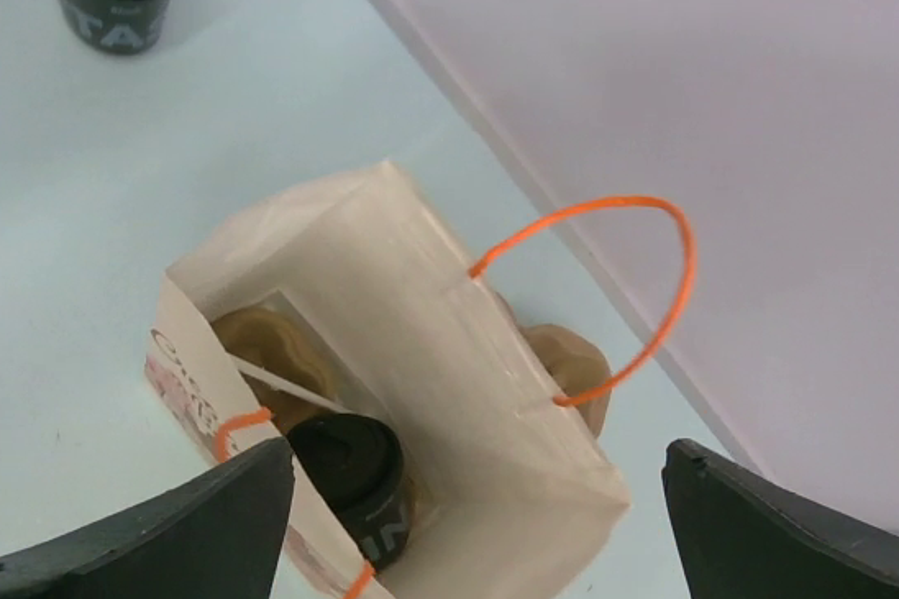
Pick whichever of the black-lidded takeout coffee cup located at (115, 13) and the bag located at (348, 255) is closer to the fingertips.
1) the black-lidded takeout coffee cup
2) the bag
2

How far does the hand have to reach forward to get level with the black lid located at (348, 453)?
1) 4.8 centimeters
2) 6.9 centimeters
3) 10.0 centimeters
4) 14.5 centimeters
4

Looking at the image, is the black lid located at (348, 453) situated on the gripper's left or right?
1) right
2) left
2

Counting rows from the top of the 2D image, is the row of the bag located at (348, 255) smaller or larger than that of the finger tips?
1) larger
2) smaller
2

